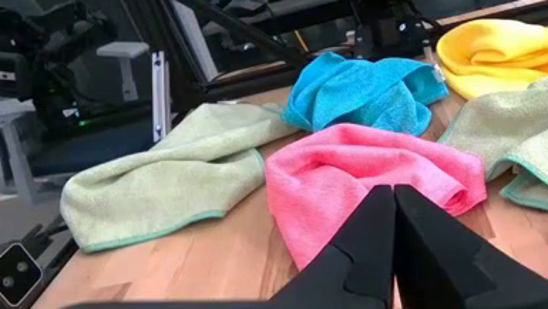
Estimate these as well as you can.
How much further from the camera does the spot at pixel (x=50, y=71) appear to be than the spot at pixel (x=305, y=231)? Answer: It's 484 mm farther away.
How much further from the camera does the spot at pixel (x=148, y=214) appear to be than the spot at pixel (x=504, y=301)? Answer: It's 447 mm farther away.
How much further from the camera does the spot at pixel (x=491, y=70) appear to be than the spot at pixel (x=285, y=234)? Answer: It's 134 mm farther away.
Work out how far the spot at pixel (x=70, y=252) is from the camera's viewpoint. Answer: 515 mm.
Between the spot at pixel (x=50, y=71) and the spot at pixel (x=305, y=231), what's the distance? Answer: Around 661 mm, point to point.
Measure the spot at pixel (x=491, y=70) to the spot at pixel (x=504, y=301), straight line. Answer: My estimate is 534 mm.
